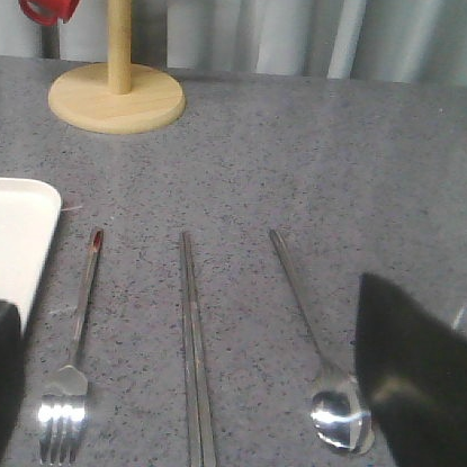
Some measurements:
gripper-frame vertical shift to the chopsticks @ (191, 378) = 15.8 cm down.
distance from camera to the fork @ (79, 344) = 35.3 cm.
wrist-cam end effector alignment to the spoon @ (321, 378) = 8.1 cm to the right and 16.2 cm down.
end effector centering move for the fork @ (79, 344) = 7.0 cm to the left and 14.8 cm down.
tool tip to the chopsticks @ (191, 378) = 23.6 cm.
